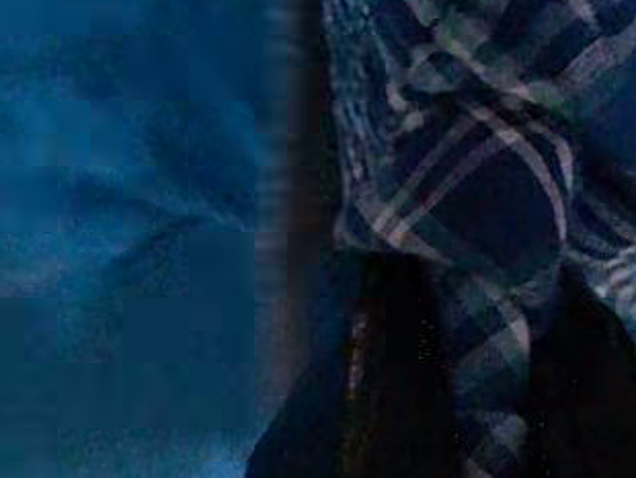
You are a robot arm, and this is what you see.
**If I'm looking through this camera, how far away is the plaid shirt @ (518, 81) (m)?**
about 0.074 m

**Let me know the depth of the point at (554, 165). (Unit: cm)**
about 7.2 cm

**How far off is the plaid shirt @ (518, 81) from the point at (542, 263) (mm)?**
about 17 mm

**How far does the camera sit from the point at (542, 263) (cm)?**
about 7.1 cm

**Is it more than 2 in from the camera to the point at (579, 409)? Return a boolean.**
true

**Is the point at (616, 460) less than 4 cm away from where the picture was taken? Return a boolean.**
false

